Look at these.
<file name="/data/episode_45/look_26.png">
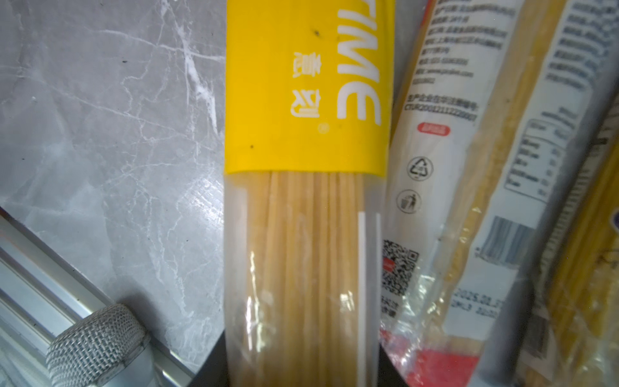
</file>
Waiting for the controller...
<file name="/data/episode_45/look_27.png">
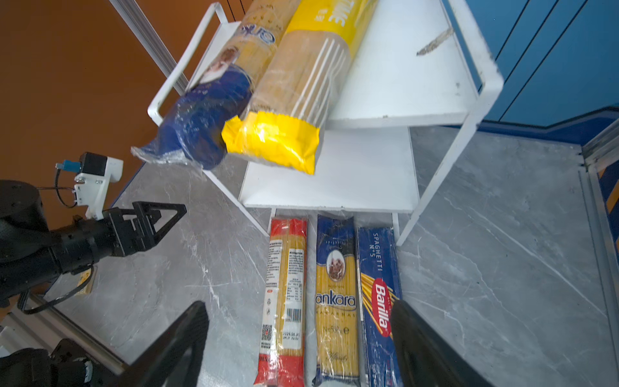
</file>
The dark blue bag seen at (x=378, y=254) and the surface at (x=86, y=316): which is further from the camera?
surface at (x=86, y=316)
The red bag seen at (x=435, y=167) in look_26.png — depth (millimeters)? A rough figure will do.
101
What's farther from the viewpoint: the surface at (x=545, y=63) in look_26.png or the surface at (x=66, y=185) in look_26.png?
surface at (x=66, y=185) in look_26.png
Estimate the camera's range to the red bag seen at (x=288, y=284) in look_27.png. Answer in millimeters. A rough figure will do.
429
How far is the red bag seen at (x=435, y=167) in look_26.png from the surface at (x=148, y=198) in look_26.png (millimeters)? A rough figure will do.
181
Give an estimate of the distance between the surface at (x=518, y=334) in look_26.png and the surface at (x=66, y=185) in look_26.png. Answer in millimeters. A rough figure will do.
322
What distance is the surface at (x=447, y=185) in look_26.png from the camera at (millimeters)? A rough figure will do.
101
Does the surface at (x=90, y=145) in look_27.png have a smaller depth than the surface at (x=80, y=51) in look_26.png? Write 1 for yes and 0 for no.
0
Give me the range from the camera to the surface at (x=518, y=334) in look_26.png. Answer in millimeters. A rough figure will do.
132
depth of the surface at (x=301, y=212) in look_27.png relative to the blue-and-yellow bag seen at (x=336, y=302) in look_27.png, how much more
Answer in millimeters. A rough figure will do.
133
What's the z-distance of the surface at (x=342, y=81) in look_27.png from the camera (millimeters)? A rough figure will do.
201
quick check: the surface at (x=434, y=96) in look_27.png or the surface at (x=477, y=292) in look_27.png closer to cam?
surface at (x=434, y=96) in look_27.png
